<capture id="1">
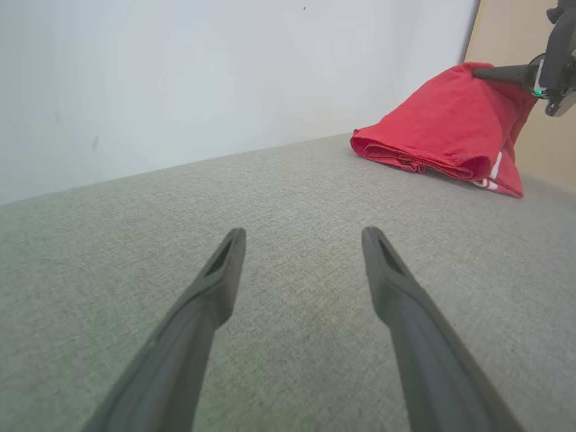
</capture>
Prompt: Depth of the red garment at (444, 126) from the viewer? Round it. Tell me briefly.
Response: Roughly 33 cm from the viewpoint.

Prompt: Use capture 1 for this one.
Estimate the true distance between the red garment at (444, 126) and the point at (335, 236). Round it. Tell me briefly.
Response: Straight line: 24 cm.

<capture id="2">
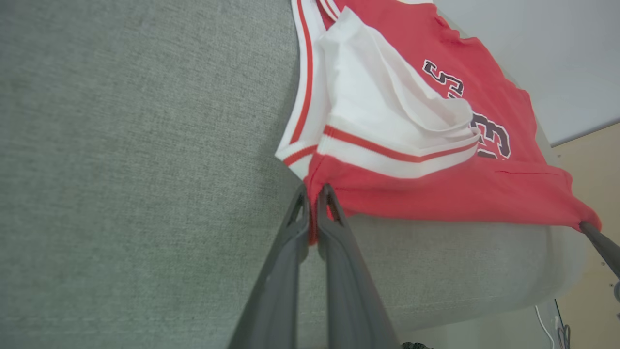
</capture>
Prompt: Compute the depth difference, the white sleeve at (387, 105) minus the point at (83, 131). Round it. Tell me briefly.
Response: Close to 6 cm.

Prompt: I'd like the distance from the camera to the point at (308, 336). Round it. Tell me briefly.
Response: Roughly 14 cm.

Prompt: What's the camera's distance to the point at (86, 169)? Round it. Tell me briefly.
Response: Close to 9 cm.

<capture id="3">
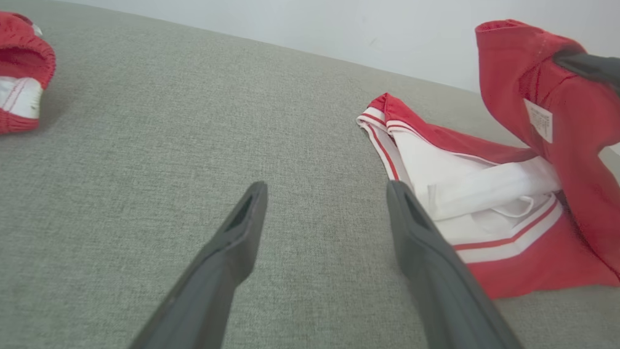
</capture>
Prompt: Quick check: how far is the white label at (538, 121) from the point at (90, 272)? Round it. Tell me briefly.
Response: Somewhere around 30 cm.

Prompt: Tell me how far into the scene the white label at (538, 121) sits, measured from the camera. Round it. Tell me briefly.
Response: 21 cm.

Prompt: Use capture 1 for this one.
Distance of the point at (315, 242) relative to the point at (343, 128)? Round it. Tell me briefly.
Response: ~64 cm

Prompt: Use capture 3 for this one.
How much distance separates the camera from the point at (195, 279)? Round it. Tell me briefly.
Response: Estimated at 7 cm.

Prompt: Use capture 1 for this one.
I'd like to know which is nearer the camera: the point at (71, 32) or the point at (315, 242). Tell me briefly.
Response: Pretty sure it's the point at (315, 242).

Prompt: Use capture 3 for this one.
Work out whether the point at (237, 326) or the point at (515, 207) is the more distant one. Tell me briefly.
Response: The point at (515, 207) is the farther one.

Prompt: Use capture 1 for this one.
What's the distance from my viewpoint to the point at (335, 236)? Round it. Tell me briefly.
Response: The depth is 18 cm.

